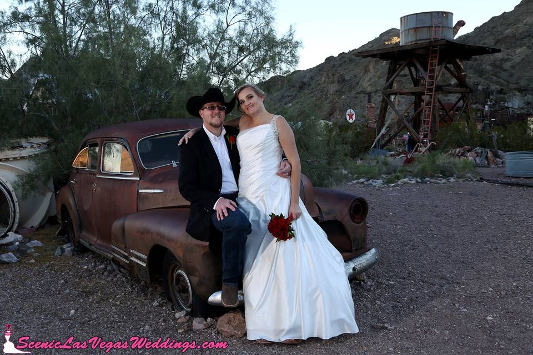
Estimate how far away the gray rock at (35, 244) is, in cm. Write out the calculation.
Edges: (26, 245), (42, 242)
Actual size ≈ 22.4 cm
Size in the image = √((42 − 26)² + (245 − 242)²) = 16 px
Focal length ≈ 460 px
Depth = focal length × actual size / size in the image = 460 × 22.4 / 16 = 644.0 cm
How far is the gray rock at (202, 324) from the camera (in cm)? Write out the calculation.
Edges: (191, 324), (210, 324)
Actual size ≈ 14.8 cm
Size in the image = 210 − 191 = 19 px
Depth = focal length × actual size / size in the image = 460 × 14.8 / 19 = 358.3 cm
